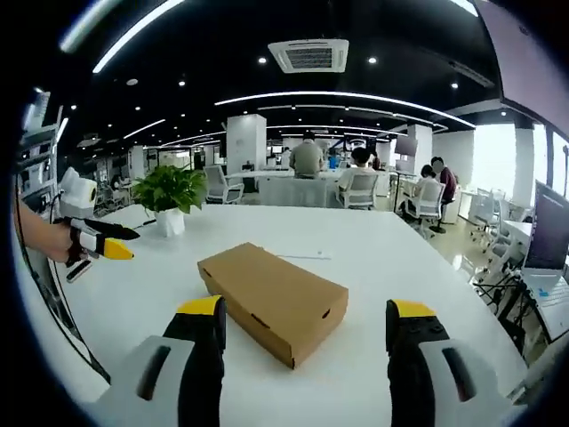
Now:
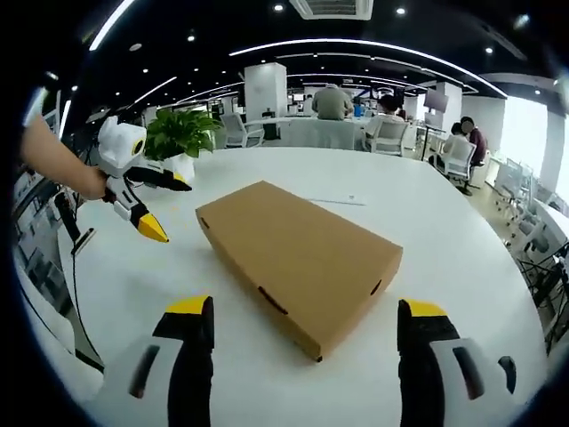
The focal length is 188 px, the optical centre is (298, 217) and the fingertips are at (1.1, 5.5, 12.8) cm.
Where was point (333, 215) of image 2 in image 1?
[300, 269]
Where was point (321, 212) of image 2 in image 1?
[291, 267]
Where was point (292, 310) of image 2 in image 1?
[271, 326]
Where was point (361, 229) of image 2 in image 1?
[319, 278]
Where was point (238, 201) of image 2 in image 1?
[231, 257]
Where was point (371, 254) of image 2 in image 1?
[324, 293]
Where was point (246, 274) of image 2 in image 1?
[242, 306]
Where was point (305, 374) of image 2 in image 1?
[284, 379]
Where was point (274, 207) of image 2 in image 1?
[258, 264]
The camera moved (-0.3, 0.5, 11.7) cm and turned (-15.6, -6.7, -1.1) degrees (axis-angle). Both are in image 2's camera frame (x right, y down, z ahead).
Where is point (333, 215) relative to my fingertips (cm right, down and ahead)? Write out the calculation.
In image 1: (300, 269)
Lens distortion: small
Without the rotation = (300, 269) rotated by (15.6, 6.7, 1.1) degrees = (321, 217)
Parallax in x = 321 − 333 = -12 px
Pixels from centre = 321 − 298 = 23 px
Depth = (focal length × move right − pixels from centre × move ahead) ÷ parallax = (188 × (-0.3) − 23 × 11.7) ÷ (-12) = (-56.4 − 269.1) ÷ (-12) = -325.5 ÷ (-12) = 27.1 cm
Right of the camera = (x − centre x) × depth ÷ focal length = (333 − 298) × 27.1 ÷ 188 = 5.0 cm
Down from the camera = (y − centre y) × depth ÷ focal length = (215 − 217) × 27.1 ÷ 188 = -0.3 cm
Offset = (right, down, depth) − fingertips = (5.0, -0.3, 27.1) − (1.1, 5.5, 12.8) = (3.9, -5.8, 14.3) cm
Between the fingers? no
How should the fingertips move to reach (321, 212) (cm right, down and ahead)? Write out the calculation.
In image 1: (291, 267)
Lens distortion: small
Without the rotation = (291, 267) rotated by (15.6, 6.7, 1.1) degrees = (313, 215)
Parallax in x = 313 − 321 = -8 px, too small to triangulate
Depth ≈ 27.9 cm
Right of the camera = (x − centre x) × depth ÷ focal length = (321 − 298) × 27.9 ÷ 188 = 3.4 cm
Down from the camera = (y − centre y) × depth ÷ focal length = (212 − 217) × 27.9 ÷ 188 = -0.7 cm
Offset = (right, down, depth) − fingertips = (3.4, -0.7, 27.9) − (1.1, 5.5, 12.8) = (2.3, -6.2, 15.1) cm
Between the fingers? no
